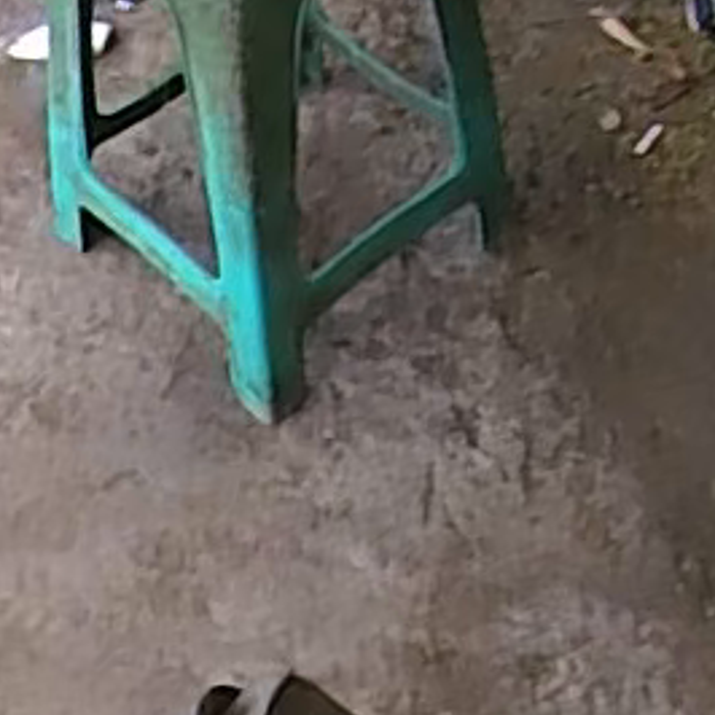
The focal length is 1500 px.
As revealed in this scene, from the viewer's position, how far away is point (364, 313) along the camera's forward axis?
1.382m

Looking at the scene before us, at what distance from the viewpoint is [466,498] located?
1281mm

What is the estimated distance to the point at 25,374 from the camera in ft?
4.468

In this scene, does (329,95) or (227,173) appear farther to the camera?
(329,95)

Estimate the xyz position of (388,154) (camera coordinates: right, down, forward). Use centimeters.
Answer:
(3.1, -20.4, 149.7)

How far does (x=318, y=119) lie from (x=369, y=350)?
310 millimetres

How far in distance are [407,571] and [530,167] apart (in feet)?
1.517

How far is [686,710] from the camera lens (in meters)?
1.189

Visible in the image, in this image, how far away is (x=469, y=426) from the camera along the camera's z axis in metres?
1.317

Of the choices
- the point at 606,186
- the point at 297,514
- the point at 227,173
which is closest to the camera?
the point at 227,173

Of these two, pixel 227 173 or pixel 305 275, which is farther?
pixel 305 275

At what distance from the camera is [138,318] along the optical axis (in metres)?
1.390

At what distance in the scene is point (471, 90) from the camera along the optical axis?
1.327m

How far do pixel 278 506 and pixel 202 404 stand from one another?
0.415 feet

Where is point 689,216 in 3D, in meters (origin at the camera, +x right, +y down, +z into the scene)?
(0.320, -0.137, 1.459)

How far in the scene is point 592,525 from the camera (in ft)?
4.169

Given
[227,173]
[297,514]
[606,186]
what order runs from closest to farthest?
1. [227,173]
2. [297,514]
3. [606,186]

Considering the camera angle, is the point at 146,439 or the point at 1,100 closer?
the point at 146,439

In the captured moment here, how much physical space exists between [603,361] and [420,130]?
1.027ft

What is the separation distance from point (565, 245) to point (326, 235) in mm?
233

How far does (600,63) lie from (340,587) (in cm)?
65.0

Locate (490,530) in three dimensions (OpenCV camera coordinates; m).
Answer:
(0.111, 0.145, 1.269)

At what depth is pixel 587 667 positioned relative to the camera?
3.961ft
